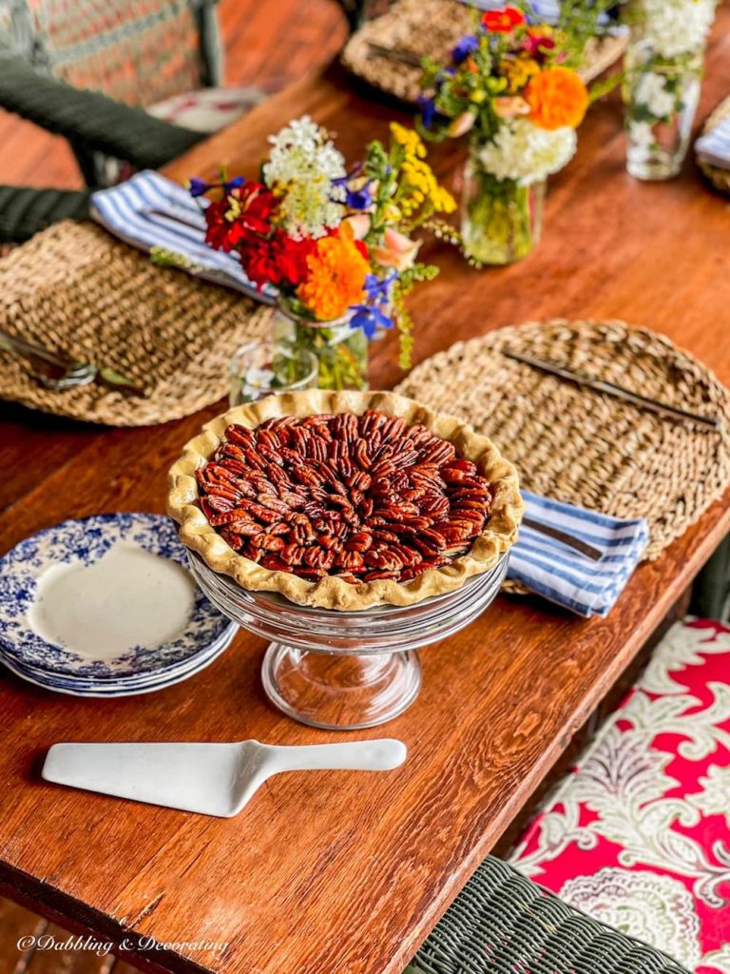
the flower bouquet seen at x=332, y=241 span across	0.2 m.
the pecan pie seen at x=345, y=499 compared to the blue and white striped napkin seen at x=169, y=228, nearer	The pecan pie.
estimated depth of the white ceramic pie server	1.4 m.
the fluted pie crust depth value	1.3 m.
